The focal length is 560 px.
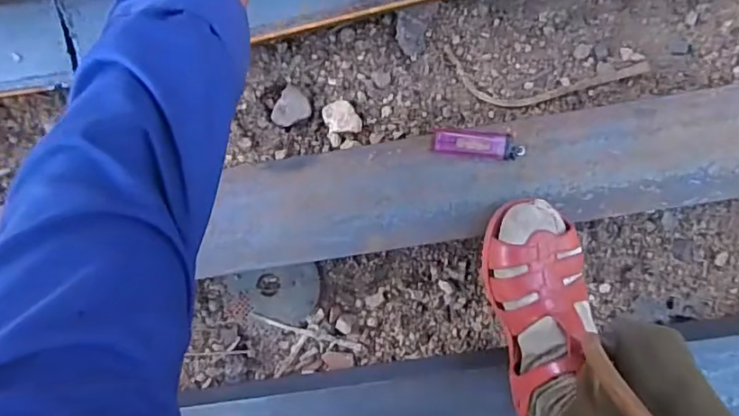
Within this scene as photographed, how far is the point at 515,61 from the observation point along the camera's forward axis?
1.904 ft

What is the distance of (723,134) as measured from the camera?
49.1 centimetres

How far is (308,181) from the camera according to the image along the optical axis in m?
0.525

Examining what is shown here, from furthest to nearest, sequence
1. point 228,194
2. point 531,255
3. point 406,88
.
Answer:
point 406,88, point 228,194, point 531,255

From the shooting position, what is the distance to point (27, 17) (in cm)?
58.5

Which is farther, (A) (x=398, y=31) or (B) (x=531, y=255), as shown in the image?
(A) (x=398, y=31)

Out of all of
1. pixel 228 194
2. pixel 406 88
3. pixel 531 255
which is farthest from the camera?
pixel 406 88

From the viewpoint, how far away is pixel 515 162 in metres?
0.510

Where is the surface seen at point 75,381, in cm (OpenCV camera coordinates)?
(-10.1, 6.0, 19.4)

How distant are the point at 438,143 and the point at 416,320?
0.224m

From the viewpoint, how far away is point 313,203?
528mm

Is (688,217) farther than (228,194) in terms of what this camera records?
Yes

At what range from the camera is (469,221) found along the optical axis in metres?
0.521

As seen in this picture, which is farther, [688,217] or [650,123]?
[688,217]

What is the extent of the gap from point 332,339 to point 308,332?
0.028 metres

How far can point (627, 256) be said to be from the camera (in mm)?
598

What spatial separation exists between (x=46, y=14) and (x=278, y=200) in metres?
0.318

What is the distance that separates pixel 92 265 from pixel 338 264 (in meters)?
0.419

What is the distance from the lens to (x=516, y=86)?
1.913 feet

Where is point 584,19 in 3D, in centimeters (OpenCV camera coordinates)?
(21.5, -18.9, 56.5)

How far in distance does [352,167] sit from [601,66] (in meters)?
0.276

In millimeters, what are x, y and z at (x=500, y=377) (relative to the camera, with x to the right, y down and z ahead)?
(132, 171, 568)

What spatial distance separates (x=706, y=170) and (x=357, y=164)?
30.8 centimetres
